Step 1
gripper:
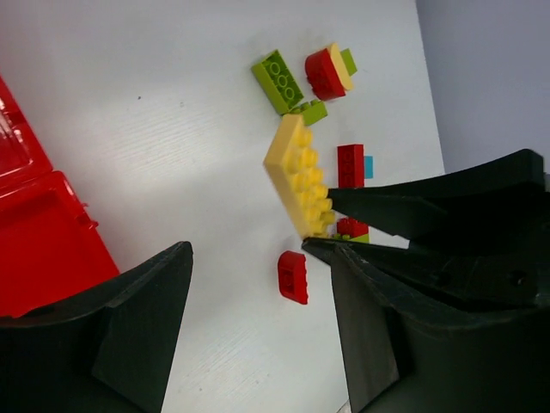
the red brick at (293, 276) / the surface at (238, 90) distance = 8.7 inches
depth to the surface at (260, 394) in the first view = 16.3 inches
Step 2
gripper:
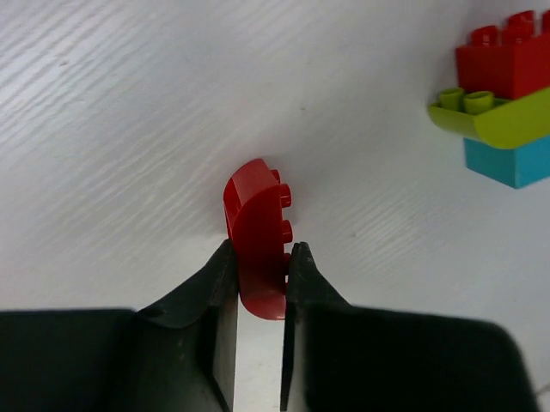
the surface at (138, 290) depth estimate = 6.3 inches
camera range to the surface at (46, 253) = 5.7 inches
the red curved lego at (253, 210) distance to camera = 4.7 inches
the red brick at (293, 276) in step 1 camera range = 15.6 inches
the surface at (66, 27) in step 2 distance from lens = 4.4 inches
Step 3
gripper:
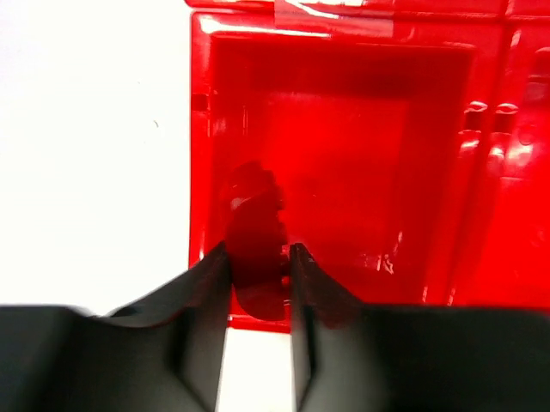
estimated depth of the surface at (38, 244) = 10.3 inches
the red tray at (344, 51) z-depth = 5.3 inches
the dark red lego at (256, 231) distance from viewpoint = 4.8 inches
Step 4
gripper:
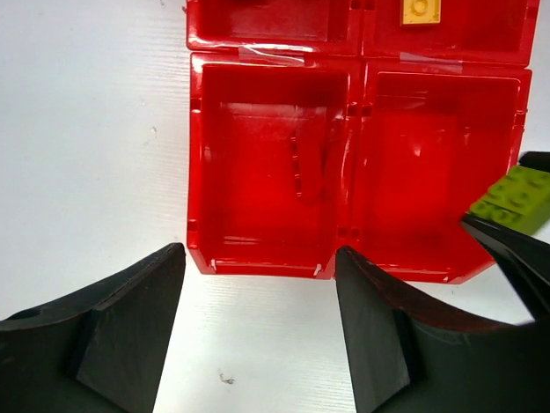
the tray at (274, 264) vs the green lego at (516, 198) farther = the tray
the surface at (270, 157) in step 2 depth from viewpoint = 5.7 inches
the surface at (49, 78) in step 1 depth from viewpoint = 10.5 inches
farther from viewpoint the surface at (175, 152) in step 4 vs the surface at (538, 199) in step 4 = the surface at (175, 152) in step 4
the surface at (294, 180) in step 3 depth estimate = 8.6 inches
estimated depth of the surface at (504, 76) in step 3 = 4.8 inches
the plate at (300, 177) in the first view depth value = 6.5 inches
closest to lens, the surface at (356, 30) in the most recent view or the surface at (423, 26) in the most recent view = the surface at (356, 30) in the most recent view
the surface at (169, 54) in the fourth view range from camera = 12.2 inches
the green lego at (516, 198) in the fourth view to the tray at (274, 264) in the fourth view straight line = 7.0 inches
